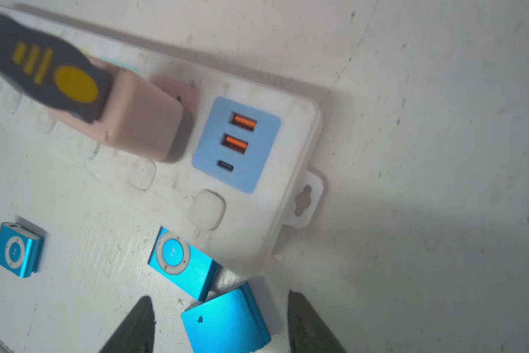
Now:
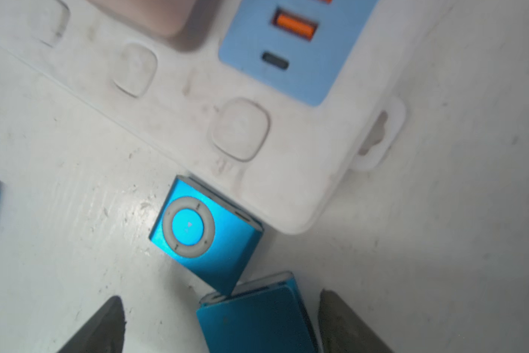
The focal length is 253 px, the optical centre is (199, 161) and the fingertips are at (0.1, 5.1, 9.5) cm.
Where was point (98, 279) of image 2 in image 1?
[114, 300]
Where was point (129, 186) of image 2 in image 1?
[135, 226]
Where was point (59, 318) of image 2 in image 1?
[86, 335]
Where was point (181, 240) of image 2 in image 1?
[169, 262]
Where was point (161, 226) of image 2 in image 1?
[155, 253]
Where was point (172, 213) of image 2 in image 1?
[162, 243]
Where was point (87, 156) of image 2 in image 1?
[106, 207]
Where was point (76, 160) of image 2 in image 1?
[98, 211]
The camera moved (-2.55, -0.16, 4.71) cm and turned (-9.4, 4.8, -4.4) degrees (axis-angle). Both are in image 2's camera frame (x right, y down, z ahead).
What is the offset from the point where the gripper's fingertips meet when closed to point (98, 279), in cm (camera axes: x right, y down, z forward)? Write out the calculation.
Match in image 1: (114, 300)
Lens distortion: small
Corrected for the turn = (114, 300) rotated by (9.4, -4.8, 4.4) degrees = (88, 246)
Parallax in y = 246 - 279 = -33 px
Pixels from centre = 246 - 161 = 85 px
Depth = (focal length * move down - pixels from centre * move ahead) / parallax = (253 * (-0.16) - 85 * 4.71) / (-33) = (-40.48 - 400.35) / (-33) = -440.83 / (-33) = 13.4 cm
Right of the camera ≈ -5.4 cm
Down from the camera ≈ 5.8 cm
From the fingertips = (right, down, depth) - fingertips = (-5.4, 5.8, 13.4) - (0.1, 5.1, 9.5) = (-5.5, 0.7, 3.9) cm
Between the fingers? no
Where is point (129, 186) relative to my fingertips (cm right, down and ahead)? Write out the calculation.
Match in image 1: (135, 226)
Lens distortion: small
Corrected for the turn = (135, 226) rotated by (9.4, -4.8, 4.4) degrees = (111, 178)
Parallax in x = 111 - 129 = -18 px
Pixels from centre = 111 - 199 = -88 px
Depth = (focal length * move right - pixels from centre * move ahead) / parallax = (253 * (-2.55) - (-88) * 4.71) / (-18) = (-645.15 - (-414.48)) / (-18) = -230.67 / (-18) = 12.8 cm
Right of the camera = (x - centre x) * depth / focal length = (129 - 199) * 12.8 / 253 = -3.5 cm
Down from the camera = (y - centre y) * depth / focal length = (186 - 161) * 12.8 / 253 = 1.3 cm
From the fingertips = (right, down, depth) - fingertips = (-3.5, 1.3, 12.8) - (0.1, 5.1, 9.5) = (-3.6, -3.8, 3.3) cm
Between the fingers? no
